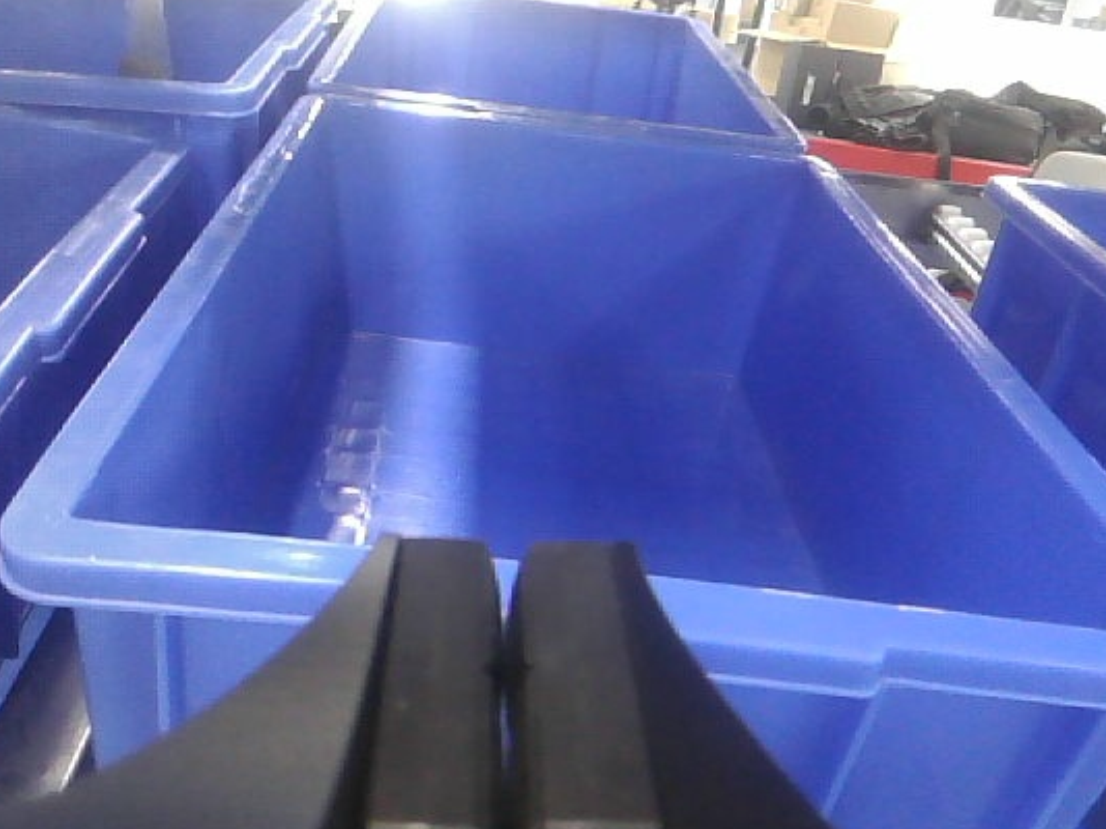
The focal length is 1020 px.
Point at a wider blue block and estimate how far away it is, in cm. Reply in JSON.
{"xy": [498, 50], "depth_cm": 106.2}
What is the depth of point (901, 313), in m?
0.511
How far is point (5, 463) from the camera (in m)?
0.370
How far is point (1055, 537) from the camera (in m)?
0.367
